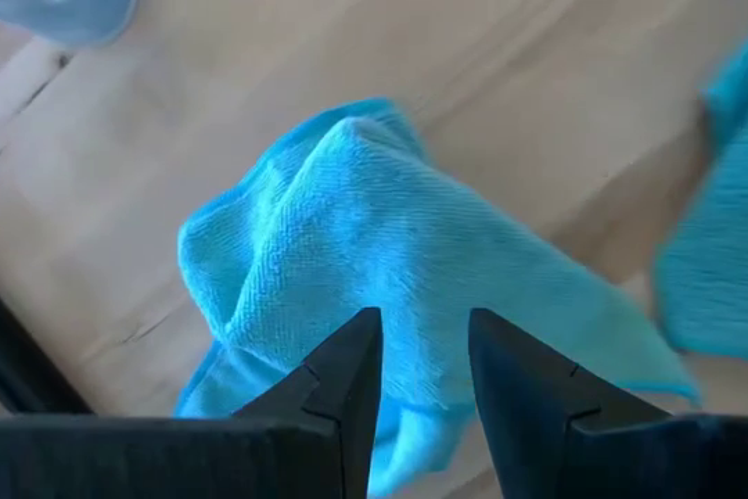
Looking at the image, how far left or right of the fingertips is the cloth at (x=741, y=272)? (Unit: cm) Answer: Right by 13.8 centimetres
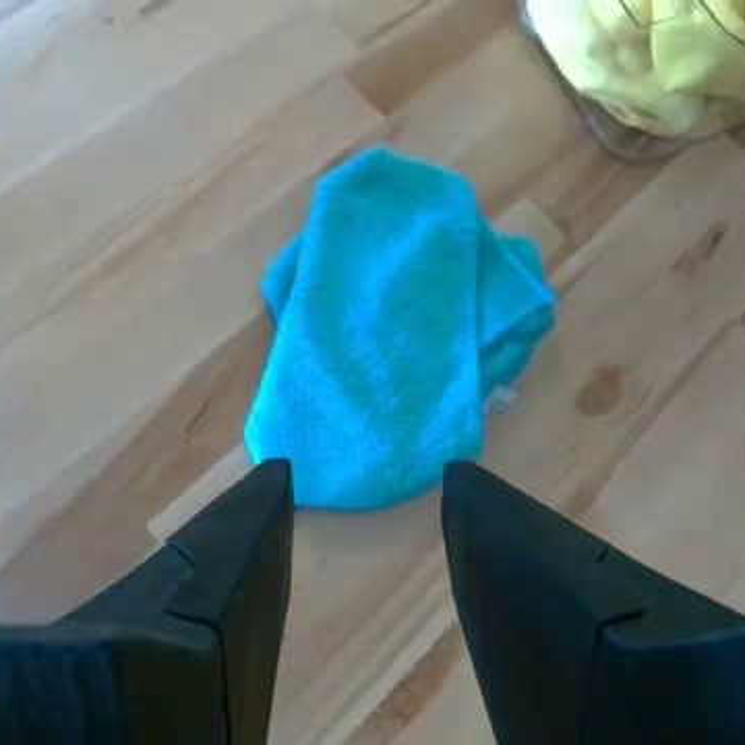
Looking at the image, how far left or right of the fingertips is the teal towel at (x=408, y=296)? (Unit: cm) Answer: Right by 3.6 centimetres
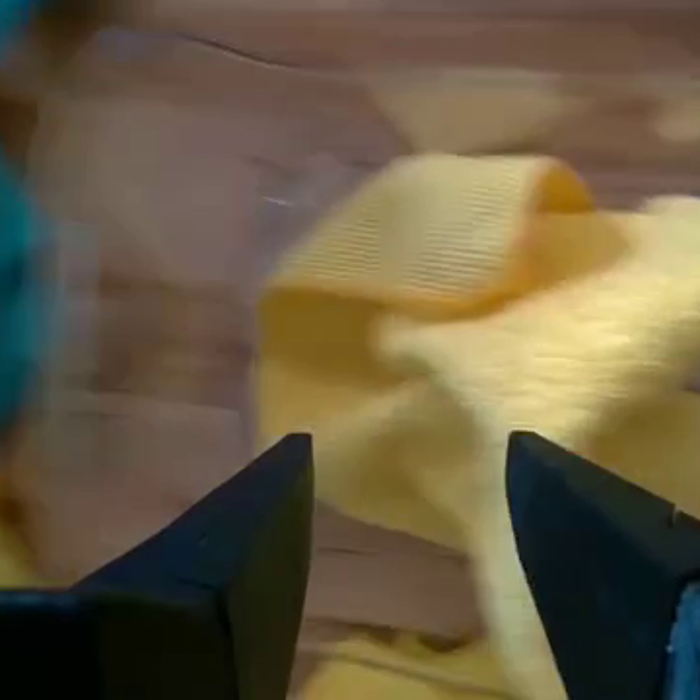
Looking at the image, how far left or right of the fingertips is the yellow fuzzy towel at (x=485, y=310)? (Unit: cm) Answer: Right by 2.8 centimetres
